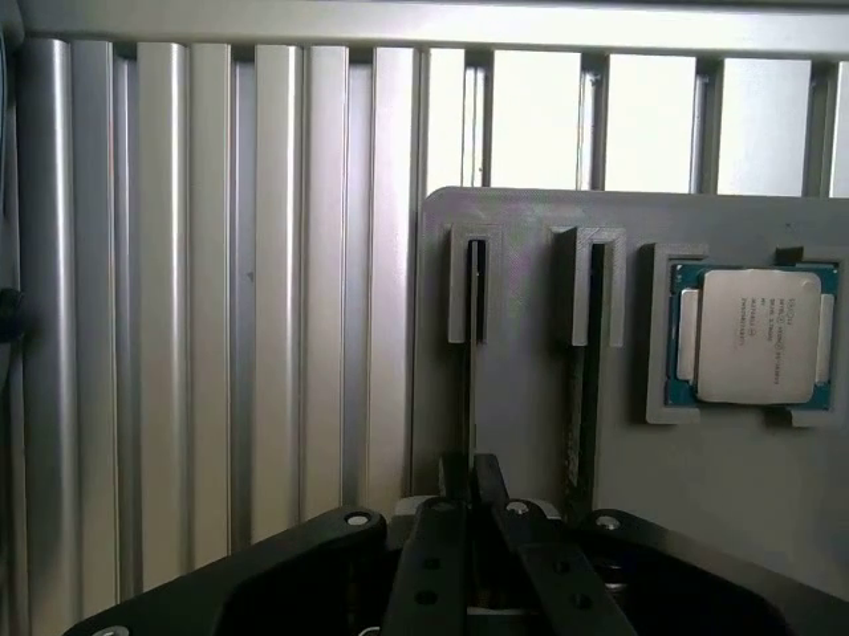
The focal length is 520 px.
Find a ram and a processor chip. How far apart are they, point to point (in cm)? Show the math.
Ram: pixel (474, 331), depth ≈ 15.4 cm
Processor chip: pixel (751, 331), depth ≈ 16.1 cm
Difference in the image plane ≈ 8.7 cm
Depth difference = 16.1 - 15.4 = 0.7 cm
Straight-line distance = sqrt(difference in the image plane^2 + depth difference^2) = sqrt(8.7^2 + 0.7^2) = 8.7 cm
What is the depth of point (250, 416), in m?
0.19
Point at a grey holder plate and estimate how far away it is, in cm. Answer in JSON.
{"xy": [531, 425], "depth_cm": 17.7}
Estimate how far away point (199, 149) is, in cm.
18.1
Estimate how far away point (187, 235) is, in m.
0.18
